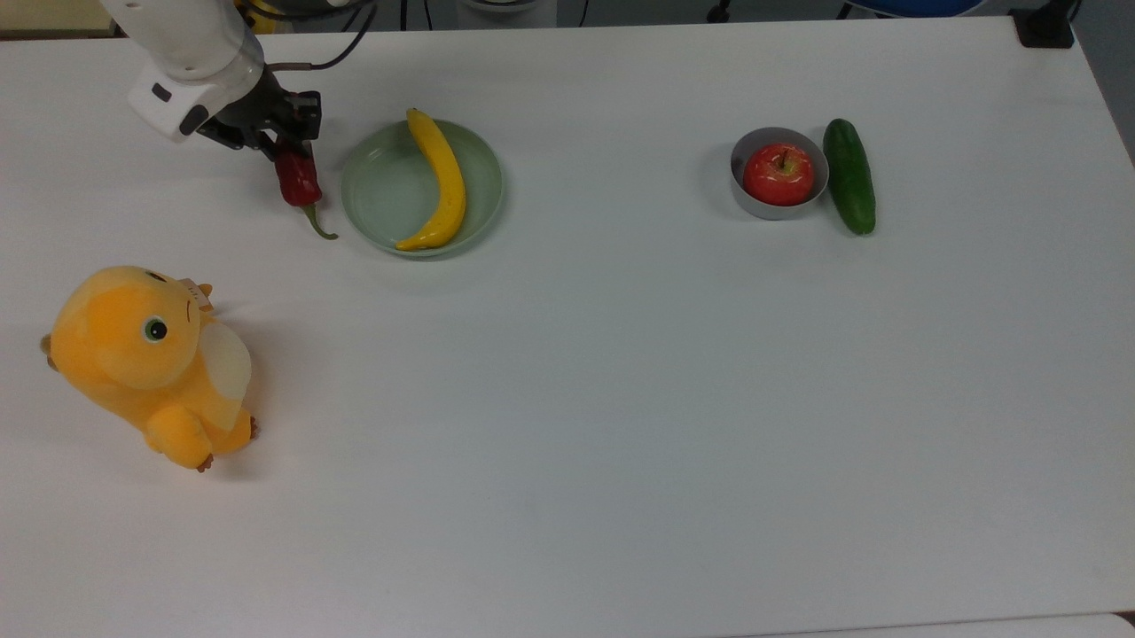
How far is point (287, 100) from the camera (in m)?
0.834
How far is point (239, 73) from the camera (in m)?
0.726
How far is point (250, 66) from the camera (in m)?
0.734
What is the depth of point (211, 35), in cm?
67.1
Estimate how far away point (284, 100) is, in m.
0.823
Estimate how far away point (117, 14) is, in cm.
62.2
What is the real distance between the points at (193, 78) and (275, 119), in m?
0.139
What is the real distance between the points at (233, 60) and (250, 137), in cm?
16.6
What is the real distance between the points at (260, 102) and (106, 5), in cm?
17.9
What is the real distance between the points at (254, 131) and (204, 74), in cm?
15.8
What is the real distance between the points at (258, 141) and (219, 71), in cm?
18.8
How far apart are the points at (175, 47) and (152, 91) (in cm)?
8.4
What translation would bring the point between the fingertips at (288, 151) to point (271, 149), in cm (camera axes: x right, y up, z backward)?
-1.7, 0.0, 0.8
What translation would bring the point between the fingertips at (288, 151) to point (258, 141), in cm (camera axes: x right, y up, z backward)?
-1.7, 0.1, 4.9
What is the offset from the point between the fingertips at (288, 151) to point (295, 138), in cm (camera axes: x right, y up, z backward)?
2.5, 0.4, 4.9
